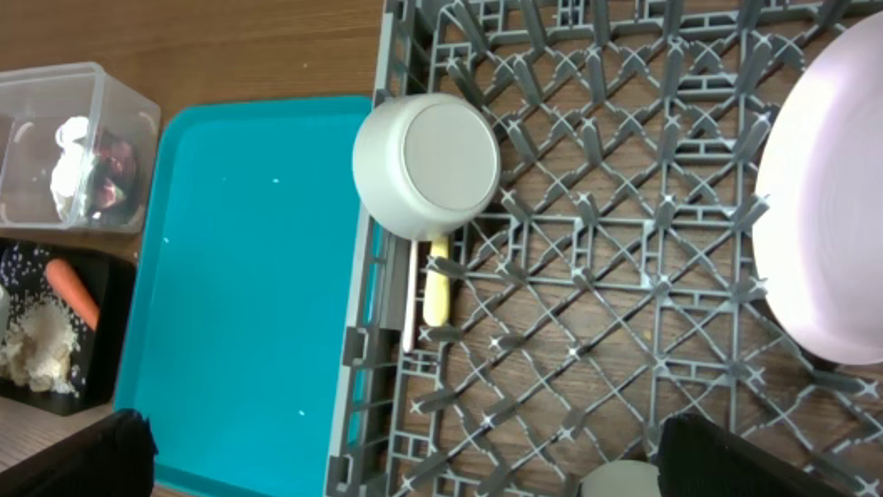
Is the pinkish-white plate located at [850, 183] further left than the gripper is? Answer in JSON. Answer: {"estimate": false}
